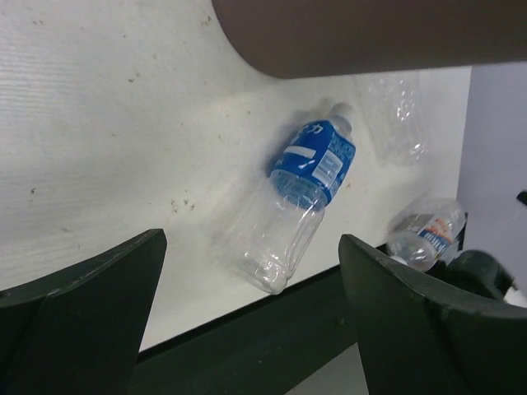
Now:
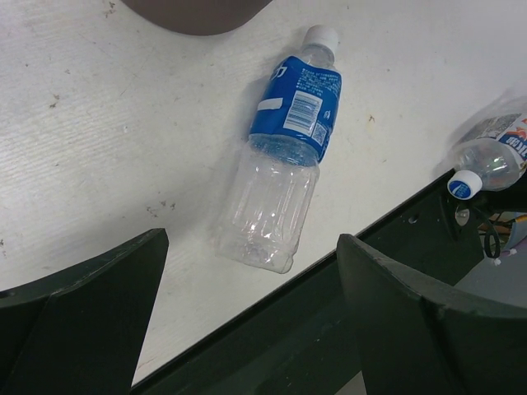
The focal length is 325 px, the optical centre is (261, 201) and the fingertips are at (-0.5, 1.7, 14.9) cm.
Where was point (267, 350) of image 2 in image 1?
[218, 362]
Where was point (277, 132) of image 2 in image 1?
[304, 176]
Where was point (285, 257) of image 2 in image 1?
[285, 280]
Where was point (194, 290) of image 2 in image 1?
[183, 288]
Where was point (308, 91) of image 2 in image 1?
[335, 153]
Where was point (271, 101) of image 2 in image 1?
[304, 149]
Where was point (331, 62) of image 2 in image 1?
[349, 136]
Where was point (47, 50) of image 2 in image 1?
[145, 31]
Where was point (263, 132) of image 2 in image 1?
[291, 172]
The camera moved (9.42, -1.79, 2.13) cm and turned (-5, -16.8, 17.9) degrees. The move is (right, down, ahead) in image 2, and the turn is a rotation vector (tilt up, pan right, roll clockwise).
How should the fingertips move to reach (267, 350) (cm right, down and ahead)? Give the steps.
In image 1: (218, 362)
Lens distortion: small
With the camera's turn undone = (218, 362) rotated by (5, 16.8, -17.9) degrees = (359, 322)
Disparity in x = 359 - 267 = 92 px
Pixels from centre = 359 - 261 = 98 px
Depth = (focal length * move right - pixels from centre * move ahead) / disparity = (325 * 9.42 - 98 * 2.13) / 92 = (3061.5 - 208.74) / 92 = 2852.76 / 92 = 31.0 cm
Right of the camera = (x - centre x) * depth / focal length = (267 - 261) * 31.0 / 325 = 0.6 cm
Down from the camera = (y - centre y) * depth / focal length = (350 - 201) * 31.0 / 325 = 14.2 cm
From the fingertips = (right, down, depth) - fingertips = (0.6, 14.2, 31.0) - (-0.5, 1.7, 14.9) = (1.1, 12.5, 16.1) cm
Between the fingers? no
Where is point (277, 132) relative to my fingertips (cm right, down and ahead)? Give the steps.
In image 1: (304, 176)
Lens distortion: small
With the camera's turn undone = (304, 176) rotated by (5, 16.8, -17.9) degrees = (392, 115)
Disparity in x = 392 - 277 = 115 px
Pixels from centre = 392 - 261 = 131 px
Depth = (focal length * move right - pixels from centre * move ahead) / disparity = (325 * 9.42 - 131 * 2.13) / 115 = (3061.5 - 279.03) / 115 = 2782.47 / 115 = 24.2 cm
Right of the camera = (x - centre x) * depth / focal length = (277 - 261) * 24.2 / 325 = 1.2 cm
Down from the camera = (y - centre y) * depth / focal length = (132 - 201) * 24.2 / 325 = -5.1 cm
From the fingertips = (right, down, depth) - fingertips = (1.2, -5.1, 24.2) - (-0.5, 1.7, 14.9) = (1.7, -6.8, 9.3) cm
Between the fingers? no
